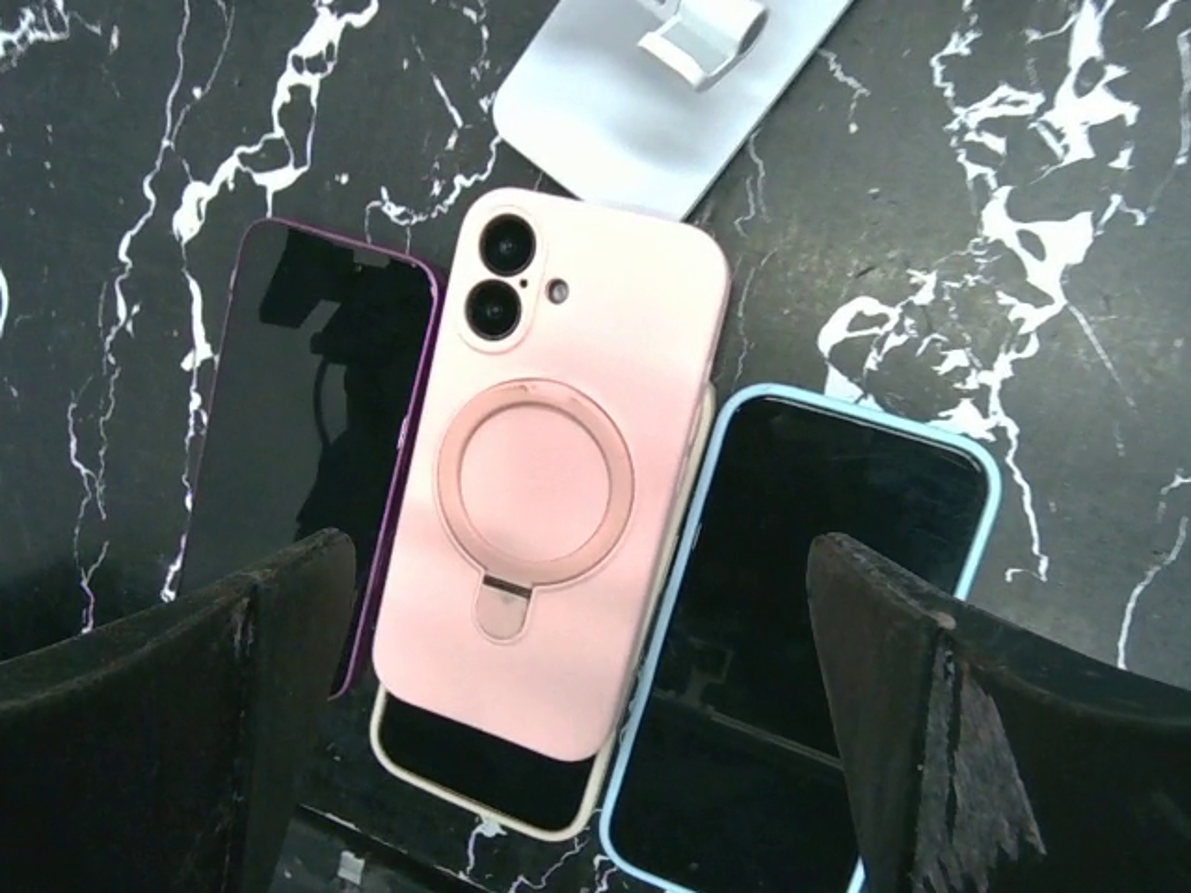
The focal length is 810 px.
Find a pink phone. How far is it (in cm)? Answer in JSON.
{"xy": [587, 289], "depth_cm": 21.3}
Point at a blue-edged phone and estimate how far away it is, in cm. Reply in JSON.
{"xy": [724, 810], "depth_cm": 23.2}
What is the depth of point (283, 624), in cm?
11.8
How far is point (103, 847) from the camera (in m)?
0.077
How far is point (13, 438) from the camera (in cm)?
29.2
